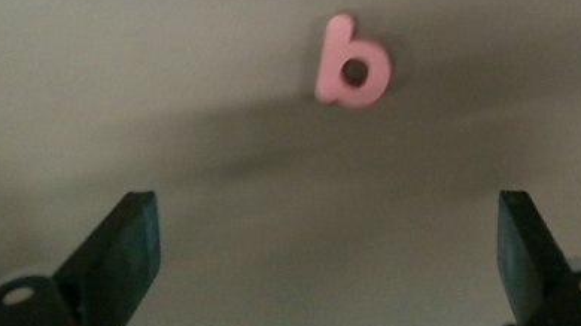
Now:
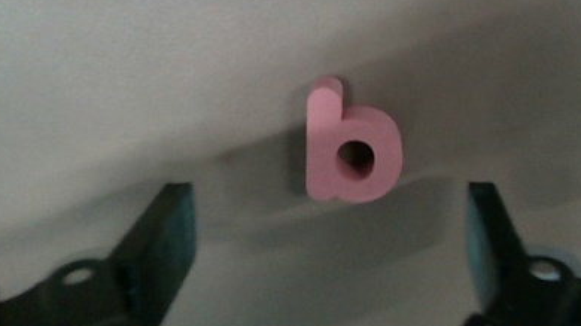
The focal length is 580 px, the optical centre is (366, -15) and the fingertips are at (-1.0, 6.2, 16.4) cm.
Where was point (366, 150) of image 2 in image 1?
[363, 67]
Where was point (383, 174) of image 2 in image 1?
[373, 87]
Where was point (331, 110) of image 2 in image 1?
[343, 34]
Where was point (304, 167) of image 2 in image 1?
[317, 73]
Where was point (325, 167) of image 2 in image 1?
[332, 75]
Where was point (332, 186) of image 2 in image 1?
[335, 91]
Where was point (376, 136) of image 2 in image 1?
[372, 58]
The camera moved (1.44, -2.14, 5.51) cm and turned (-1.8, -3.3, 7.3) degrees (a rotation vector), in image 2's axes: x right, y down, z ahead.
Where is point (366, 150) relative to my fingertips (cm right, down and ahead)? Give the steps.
Same point in image 1: (363, 67)
Lens distortion: small
Without the rotation = (363, 67) rotated by (1.8, 3.3, -7.3) degrees = (406, 46)
Disparity in y = 46 - 150 = -104 px
Pixels from centre = 46 - (-15) = 61 px
Depth = (focal length * move down - pixels from centre * move ahead) / disparity = (580 * (-2.14) - 61 * 5.51) / (-104) = (-1241.2 - 336.11) / (-104) = -1577.31 / (-104) = 15.2 cm
Right of the camera = (x - centre x) * depth / focal length = (366 - 366) * 15.2 / 580 = 0.0 cm
Down from the camera = (y - centre y) * depth / focal length = (150 - (-15)) * 15.2 / 580 = 4.3 cm
From the fingertips = (right, down, depth) - fingertips = (0.0, 4.3, 15.2) - (-1.0, 6.2, 16.4) = (1.0, -1.9, -1.2) cm
Would closing now pinch that exact spot? no
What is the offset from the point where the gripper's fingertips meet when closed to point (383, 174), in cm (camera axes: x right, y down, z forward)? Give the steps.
Same point in image 1: (373, 87)
Lens distortion: small
Without the rotation = (373, 87) rotated by (1.8, 3.3, -7.3) degrees = (418, 65)
Disparity in y = 65 - 174 = -109 px
Pixels from centre = 65 - (-15) = 80 px
Depth = (focal length * move down - pixels from centre * move ahead) / disparity = (580 * (-2.14) - 80 * 5.51) / (-109) = (-1241.2 - 440.8) / (-109) = -1682 / (-109) = 15.4 cm
Right of the camera = (x - centre x) * depth / focal length = (383 - 366) * 15.4 / 580 = 0.5 cm
Down from the camera = (y - centre y) * depth / focal length = (174 - (-15)) * 15.4 / 580 = 5.0 cm
From the fingertips = (right, down, depth) - fingertips = (0.5, 5.0, 15.4) - (-1.0, 6.2, 16.4) = (1.5, -1.2, -1.0) cm
Would closing now pinch that exact spot? maybe
